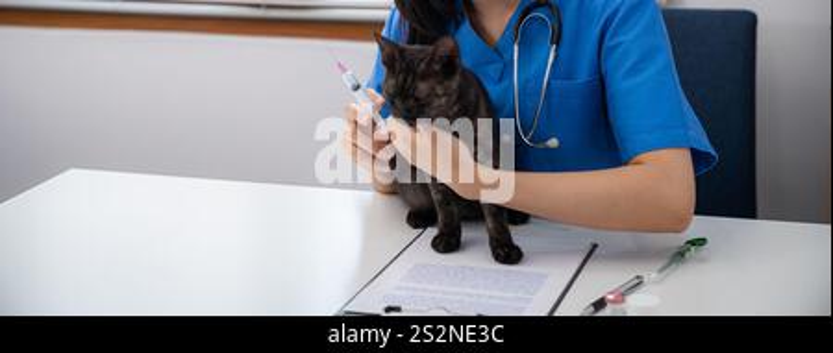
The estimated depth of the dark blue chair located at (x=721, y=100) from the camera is 203.3 centimetres.
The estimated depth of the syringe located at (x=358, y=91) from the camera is 165.9 centimetres.
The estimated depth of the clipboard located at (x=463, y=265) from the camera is 158.2 centimetres.
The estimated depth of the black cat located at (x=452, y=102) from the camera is 152.0 centimetres.
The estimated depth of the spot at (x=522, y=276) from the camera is 154.8 centimetres.
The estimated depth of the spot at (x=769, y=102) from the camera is 232.3 centimetres.
